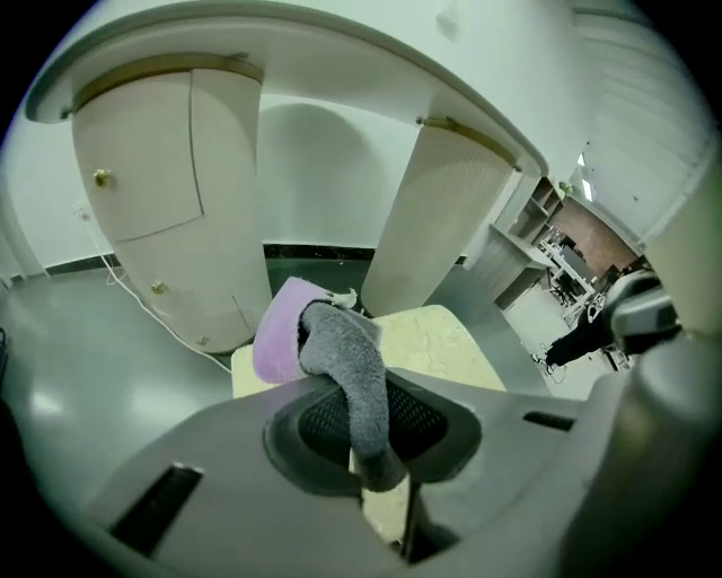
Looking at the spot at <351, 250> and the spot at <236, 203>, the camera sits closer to the spot at <236, 203>.
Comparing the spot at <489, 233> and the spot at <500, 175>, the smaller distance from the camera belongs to the spot at <500, 175>.
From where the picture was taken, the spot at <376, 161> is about 657 mm away.
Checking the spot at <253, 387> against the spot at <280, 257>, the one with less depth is the spot at <253, 387>.
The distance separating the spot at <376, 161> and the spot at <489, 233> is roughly 1148 mm.
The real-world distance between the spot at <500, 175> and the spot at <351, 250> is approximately 797 mm.
